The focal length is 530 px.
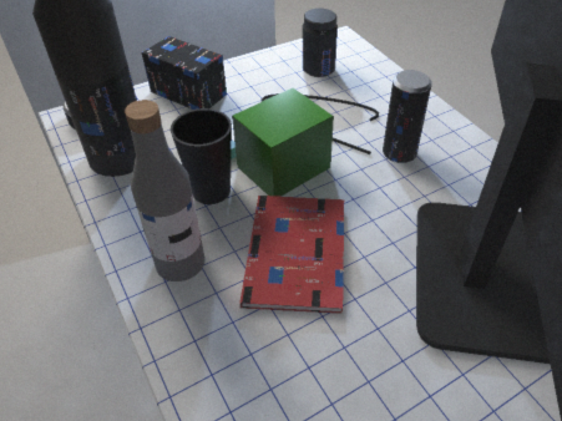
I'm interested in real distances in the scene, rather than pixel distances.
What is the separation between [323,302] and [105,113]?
36.8 centimetres

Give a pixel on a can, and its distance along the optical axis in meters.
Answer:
[406,115], 0.714 meters

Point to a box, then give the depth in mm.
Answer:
(283, 142), 675 mm

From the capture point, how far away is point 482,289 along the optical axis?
2.021 ft

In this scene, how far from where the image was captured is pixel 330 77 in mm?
943

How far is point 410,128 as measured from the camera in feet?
2.397

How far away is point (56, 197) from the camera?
1.719 metres

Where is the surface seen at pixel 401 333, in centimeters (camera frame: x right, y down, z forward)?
(13.6, 13.8, 59.2)

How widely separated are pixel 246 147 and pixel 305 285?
0.215 m

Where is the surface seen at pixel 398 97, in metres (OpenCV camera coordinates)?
(0.159, -0.153, 0.703)

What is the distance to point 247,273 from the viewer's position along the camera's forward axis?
0.641 metres

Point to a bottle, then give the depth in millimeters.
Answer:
(163,197), 547 millimeters

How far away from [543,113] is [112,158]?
21.91 inches

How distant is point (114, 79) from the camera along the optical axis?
0.676 meters

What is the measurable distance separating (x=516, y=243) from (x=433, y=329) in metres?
0.178

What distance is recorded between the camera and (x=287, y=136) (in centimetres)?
68.1

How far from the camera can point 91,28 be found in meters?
0.618
